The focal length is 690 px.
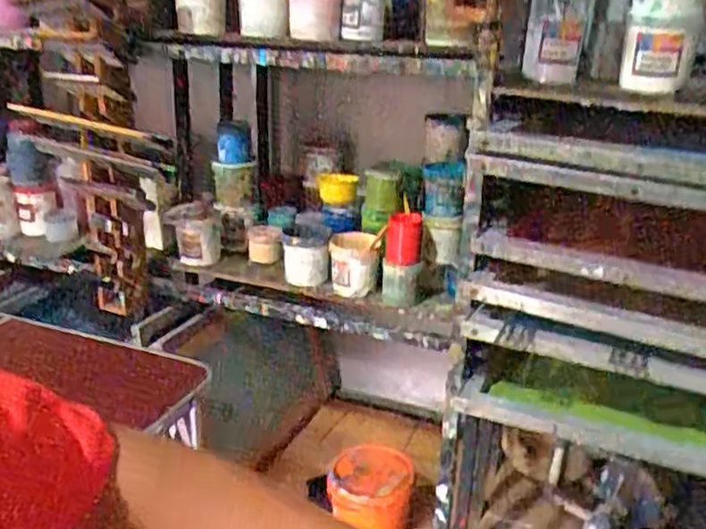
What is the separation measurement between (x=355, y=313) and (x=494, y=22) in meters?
0.79

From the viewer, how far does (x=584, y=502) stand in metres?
1.76

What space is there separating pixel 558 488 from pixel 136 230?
1.26 metres

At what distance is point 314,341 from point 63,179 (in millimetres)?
746

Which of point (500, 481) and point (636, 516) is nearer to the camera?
point (636, 516)

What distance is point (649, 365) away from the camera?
103.4 cm

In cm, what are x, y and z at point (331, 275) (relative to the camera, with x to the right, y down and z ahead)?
(-5.1, 2.6, 160.0)

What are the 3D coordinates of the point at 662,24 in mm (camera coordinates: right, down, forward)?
(477, -370, 1060)

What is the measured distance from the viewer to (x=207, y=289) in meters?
1.68

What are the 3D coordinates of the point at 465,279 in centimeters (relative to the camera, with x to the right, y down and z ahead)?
(18.6, 2.4, 113.9)

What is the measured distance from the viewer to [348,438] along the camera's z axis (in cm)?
214.1

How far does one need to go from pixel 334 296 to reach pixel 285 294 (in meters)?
0.12

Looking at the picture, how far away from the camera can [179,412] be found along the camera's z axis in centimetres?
143.3

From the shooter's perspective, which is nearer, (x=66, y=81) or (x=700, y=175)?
(x=700, y=175)

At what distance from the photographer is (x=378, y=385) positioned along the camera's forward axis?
7.639 feet

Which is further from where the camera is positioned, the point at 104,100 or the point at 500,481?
the point at 500,481

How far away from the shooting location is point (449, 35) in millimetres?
1256

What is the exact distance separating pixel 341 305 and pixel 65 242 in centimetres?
75.8

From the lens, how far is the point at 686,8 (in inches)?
42.85

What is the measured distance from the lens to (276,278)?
5.602 ft

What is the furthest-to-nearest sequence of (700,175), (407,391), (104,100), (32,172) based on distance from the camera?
1. (407,391)
2. (32,172)
3. (104,100)
4. (700,175)

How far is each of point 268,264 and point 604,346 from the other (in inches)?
35.71

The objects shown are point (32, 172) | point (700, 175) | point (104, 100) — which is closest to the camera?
point (700, 175)
